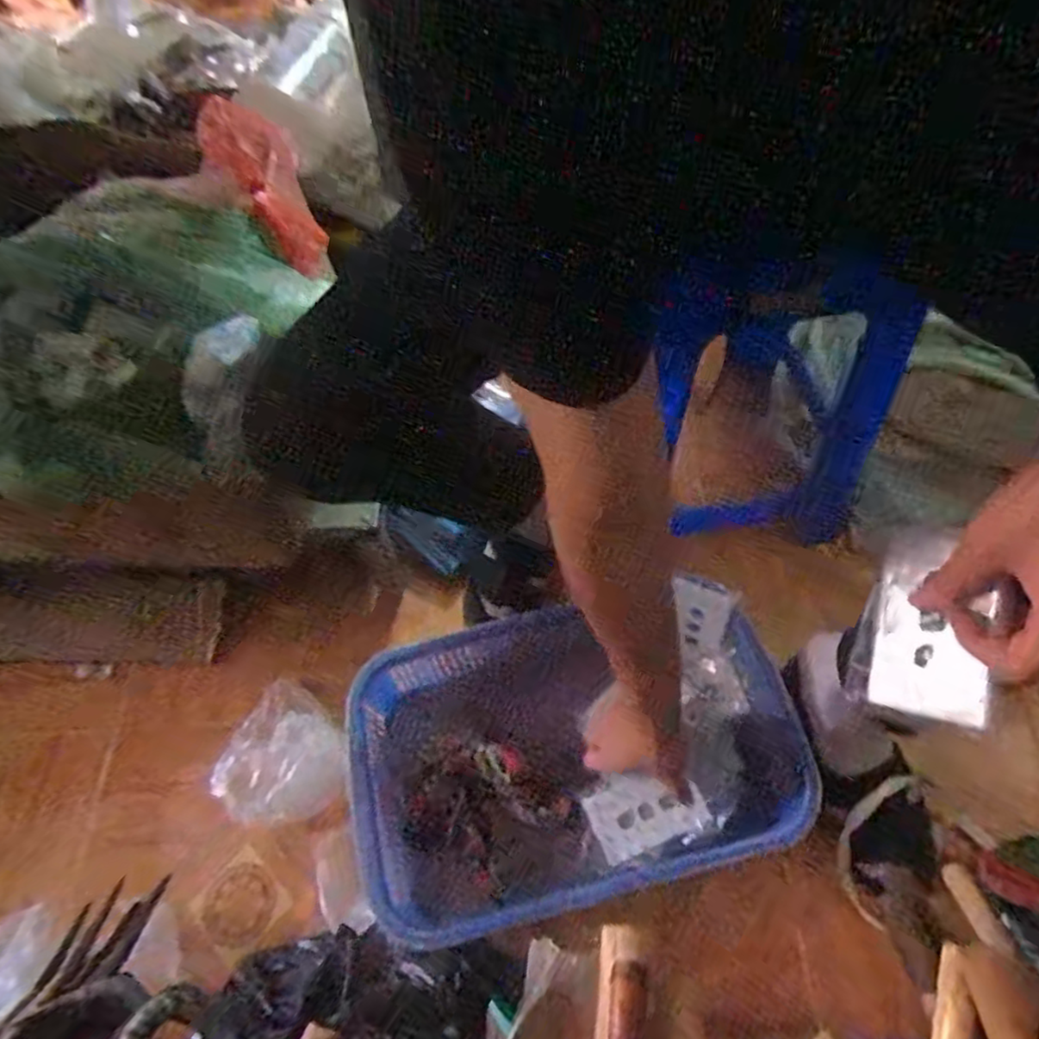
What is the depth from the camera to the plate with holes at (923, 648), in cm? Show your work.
Edges: (914, 533), (913, 732)
Actual span across the line of sight ≈ 12.8 cm
Apparent span = √((914 − 913)² + (732 − 533)²) = 199 px
Focal length ≈ 660 px
Depth = focal length × actual span ÷ apparent span = 660 × 12.8 ÷ 199 = 42.5 cm
